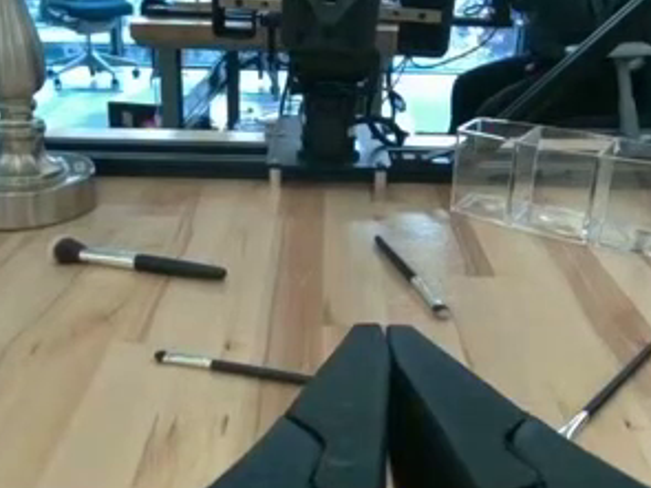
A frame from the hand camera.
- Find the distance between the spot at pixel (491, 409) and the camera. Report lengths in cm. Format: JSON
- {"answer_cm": 7.7}
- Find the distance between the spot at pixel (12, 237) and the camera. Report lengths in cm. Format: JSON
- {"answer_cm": 60.0}
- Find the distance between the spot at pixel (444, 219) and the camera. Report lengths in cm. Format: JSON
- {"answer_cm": 65.9}
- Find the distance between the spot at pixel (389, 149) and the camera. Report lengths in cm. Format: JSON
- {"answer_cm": 77.9}
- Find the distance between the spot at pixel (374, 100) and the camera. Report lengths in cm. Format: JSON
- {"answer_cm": 74.6}
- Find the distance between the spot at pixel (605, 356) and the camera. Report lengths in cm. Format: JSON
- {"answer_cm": 45.0}
